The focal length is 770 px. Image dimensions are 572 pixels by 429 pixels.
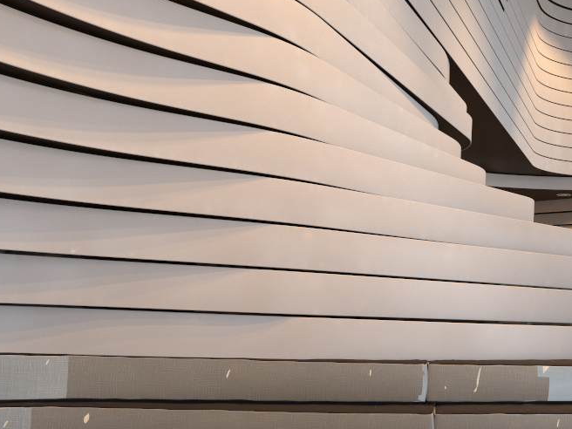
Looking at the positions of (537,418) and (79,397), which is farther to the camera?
(537,418)

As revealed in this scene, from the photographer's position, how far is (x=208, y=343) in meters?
2.92

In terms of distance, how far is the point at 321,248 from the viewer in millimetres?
3121

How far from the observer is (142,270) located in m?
2.83

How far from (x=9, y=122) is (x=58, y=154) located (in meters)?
0.24

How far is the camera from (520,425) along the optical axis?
3072 mm

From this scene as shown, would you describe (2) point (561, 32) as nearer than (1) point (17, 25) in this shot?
No

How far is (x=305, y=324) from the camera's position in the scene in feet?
10.0

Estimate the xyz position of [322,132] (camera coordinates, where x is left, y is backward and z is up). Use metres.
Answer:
(-0.15, -3.24, 0.34)

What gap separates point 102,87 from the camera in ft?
8.45

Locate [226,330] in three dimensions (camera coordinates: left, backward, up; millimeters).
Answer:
(230, -2941, -446)

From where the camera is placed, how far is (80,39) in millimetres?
2525

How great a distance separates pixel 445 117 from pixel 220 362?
2.75 m

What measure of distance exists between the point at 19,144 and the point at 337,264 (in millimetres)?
1323

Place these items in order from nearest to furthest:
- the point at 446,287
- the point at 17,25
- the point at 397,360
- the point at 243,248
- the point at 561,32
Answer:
the point at 17,25
the point at 243,248
the point at 397,360
the point at 446,287
the point at 561,32

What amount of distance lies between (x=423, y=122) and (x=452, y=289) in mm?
1167

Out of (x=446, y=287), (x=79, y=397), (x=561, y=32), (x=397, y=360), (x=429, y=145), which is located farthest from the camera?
(x=561, y=32)

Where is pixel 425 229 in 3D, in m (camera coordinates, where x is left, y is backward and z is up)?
(-0.64, -3.56, -0.07)

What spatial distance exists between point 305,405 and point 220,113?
45.9 inches

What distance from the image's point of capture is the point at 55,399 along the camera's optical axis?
274cm

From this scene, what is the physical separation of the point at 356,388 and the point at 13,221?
145 centimetres

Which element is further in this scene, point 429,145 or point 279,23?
point 429,145

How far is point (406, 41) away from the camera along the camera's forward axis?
4.50m
